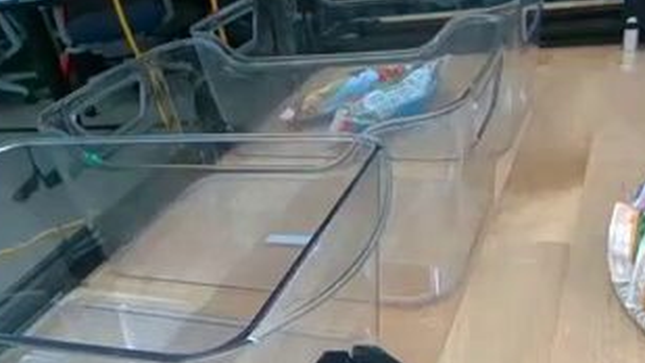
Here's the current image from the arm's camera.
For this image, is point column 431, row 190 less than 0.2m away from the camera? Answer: No.
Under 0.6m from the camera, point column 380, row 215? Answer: Yes.
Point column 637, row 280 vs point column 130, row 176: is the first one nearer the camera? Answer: Yes.
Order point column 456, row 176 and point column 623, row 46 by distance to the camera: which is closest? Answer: Point column 456, row 176.
